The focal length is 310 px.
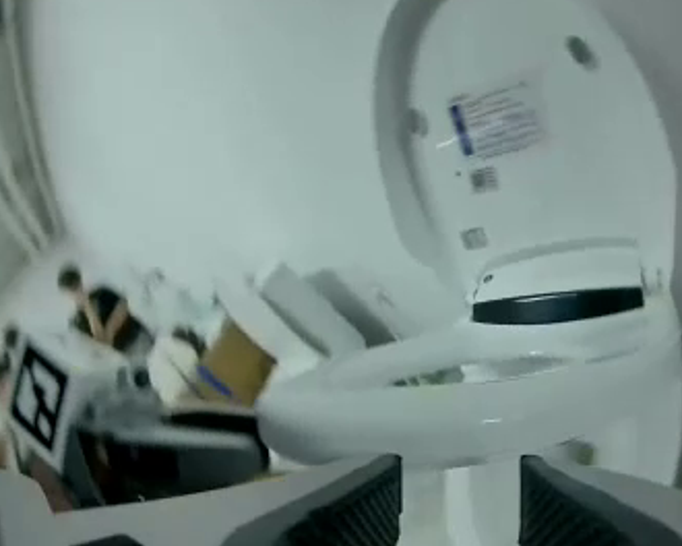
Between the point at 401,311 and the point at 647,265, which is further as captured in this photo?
the point at 401,311

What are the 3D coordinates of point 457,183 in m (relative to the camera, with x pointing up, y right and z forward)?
(0.161, 0.193, 0.511)

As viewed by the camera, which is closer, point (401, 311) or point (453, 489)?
point (453, 489)

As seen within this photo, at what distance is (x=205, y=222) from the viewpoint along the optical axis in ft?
4.57

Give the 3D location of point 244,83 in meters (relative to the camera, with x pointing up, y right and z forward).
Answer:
(0.471, -0.266, 0.780)

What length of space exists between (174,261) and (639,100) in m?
2.19

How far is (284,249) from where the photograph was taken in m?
1.19

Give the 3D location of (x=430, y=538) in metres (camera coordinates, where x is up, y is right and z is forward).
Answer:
(-0.855, 0.223, 0.782)

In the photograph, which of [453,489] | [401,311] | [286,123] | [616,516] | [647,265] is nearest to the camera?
[616,516]

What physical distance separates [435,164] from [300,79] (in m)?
0.38

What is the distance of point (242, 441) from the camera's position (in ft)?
0.60

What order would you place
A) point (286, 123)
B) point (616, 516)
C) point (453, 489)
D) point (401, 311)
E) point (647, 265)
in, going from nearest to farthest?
point (616, 516)
point (647, 265)
point (453, 489)
point (286, 123)
point (401, 311)

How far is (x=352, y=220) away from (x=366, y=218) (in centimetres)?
5.2

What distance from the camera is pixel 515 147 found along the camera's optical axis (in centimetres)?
41.0

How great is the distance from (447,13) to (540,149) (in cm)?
24.8

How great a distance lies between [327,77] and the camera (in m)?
0.63

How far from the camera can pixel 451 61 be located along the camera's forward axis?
41.3 cm

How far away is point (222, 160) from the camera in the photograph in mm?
1041

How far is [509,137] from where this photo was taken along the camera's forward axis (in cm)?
40.8

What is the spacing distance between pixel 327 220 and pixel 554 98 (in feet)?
2.26

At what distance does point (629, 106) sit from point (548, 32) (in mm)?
145

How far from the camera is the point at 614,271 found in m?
0.36

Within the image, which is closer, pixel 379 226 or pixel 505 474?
pixel 505 474
